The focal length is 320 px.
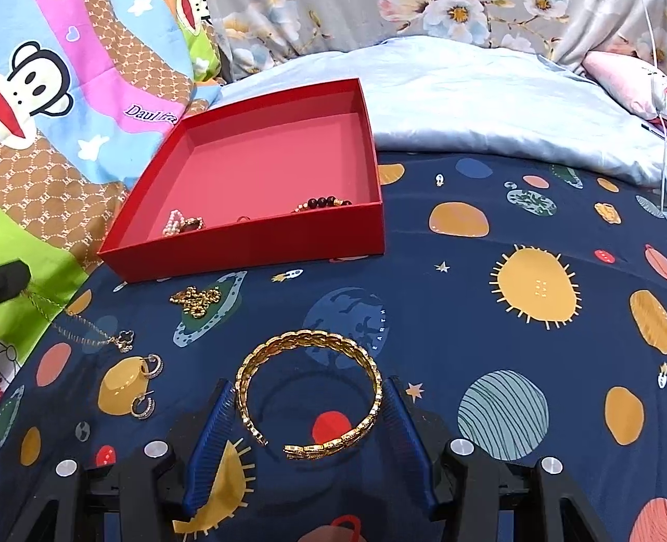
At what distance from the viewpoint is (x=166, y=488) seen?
0.057m

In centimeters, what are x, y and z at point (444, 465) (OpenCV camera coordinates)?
(3.0, 4.9, 6.9)

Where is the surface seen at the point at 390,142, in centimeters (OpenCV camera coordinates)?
(6.6, -14.8, 34.5)

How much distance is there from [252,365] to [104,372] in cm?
14.4

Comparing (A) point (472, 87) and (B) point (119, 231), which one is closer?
(B) point (119, 231)

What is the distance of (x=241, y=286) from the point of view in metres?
0.223

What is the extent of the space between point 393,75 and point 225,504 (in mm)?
755

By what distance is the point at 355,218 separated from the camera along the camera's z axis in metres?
0.201

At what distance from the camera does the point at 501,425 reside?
127mm

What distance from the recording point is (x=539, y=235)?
0.720ft

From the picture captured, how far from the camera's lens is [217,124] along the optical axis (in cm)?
37.7

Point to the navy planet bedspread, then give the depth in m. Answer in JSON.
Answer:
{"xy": [535, 289], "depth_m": 0.183}

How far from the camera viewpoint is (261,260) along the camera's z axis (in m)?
0.233

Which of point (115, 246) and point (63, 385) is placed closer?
point (63, 385)

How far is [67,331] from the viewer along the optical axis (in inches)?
8.79

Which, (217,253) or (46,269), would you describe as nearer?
(217,253)

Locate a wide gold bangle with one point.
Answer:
(307, 344)

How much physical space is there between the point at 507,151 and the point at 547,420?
0.304 metres

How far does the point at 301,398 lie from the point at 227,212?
201mm
